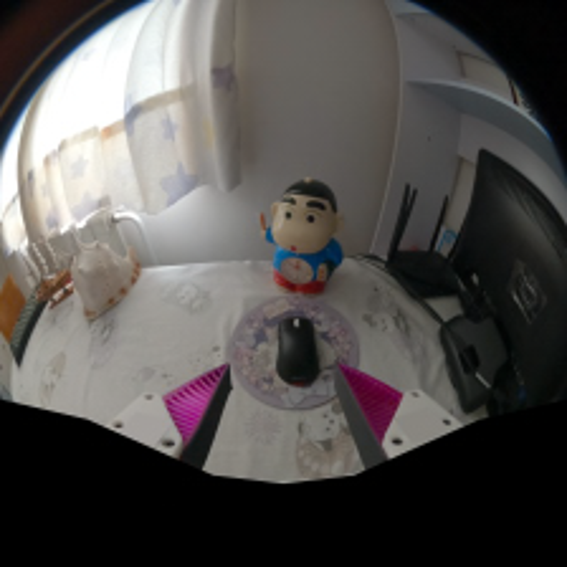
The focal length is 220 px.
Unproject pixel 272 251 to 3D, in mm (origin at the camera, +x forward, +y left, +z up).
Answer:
(800, 42, 112)

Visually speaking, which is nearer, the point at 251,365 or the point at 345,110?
the point at 251,365

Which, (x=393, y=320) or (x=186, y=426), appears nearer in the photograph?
(x=186, y=426)

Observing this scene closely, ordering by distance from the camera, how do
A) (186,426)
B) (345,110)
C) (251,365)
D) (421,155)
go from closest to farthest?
1. (186,426)
2. (251,365)
3. (345,110)
4. (421,155)

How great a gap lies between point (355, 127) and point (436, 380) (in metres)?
0.665

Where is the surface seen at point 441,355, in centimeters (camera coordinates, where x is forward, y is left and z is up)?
(35.0, -32.5, -15.0)

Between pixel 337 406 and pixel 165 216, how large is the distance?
0.753 meters

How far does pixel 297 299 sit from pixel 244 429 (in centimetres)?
26.7

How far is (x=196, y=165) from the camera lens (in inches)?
21.69

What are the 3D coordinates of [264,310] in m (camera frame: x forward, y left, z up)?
(0.428, 0.037, -0.053)

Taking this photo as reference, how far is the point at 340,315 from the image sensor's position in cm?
42.4

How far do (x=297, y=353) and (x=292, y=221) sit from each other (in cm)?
20.6

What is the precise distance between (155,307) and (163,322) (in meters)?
0.051

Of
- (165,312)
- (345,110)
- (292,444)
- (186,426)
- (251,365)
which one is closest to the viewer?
(186,426)

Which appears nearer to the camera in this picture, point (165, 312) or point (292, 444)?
point (292, 444)

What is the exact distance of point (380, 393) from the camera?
104 mm

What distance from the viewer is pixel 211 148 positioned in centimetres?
47.9

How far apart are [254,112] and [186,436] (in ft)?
2.191

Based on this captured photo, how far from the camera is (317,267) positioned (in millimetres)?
405

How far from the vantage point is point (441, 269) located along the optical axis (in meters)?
0.491

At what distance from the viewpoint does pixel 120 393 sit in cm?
27.5

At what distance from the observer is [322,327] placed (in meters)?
0.403

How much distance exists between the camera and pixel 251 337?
15.12 inches
